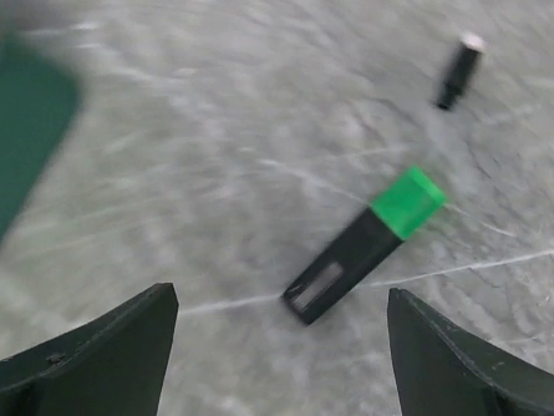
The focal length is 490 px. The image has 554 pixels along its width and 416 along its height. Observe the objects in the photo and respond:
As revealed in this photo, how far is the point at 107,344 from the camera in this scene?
3.87 inches

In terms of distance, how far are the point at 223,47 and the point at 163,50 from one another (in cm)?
4.5

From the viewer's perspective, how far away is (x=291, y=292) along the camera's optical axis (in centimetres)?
27.2

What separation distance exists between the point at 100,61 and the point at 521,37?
0.274m

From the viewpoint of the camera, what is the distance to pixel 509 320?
0.795 feet

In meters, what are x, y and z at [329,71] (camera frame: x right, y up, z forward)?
(0.032, 0.081, 0.297)

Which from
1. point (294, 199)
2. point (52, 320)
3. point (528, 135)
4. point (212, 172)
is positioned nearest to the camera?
point (528, 135)

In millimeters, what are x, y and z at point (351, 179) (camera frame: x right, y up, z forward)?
(43, 16, 282)

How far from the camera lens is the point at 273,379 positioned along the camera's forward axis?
0.280 m

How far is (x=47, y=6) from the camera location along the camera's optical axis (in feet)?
1.251

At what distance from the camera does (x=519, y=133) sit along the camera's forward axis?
255 mm

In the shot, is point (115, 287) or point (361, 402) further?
point (115, 287)

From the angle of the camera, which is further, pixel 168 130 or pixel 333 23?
pixel 168 130

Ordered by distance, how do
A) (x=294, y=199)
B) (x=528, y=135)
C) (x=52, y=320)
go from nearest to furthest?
1. (x=528, y=135)
2. (x=294, y=199)
3. (x=52, y=320)

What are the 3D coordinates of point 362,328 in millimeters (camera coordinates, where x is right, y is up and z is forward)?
(48, -67, 267)

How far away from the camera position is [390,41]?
0.940 ft

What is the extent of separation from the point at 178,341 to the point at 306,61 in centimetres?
19.0

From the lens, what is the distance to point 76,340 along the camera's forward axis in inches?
3.86

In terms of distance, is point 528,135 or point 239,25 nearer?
point 528,135

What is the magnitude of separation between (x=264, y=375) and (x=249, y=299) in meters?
0.046

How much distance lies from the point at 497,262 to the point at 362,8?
0.167 m

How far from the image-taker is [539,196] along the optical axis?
0.247 metres

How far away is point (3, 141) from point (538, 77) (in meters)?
0.315
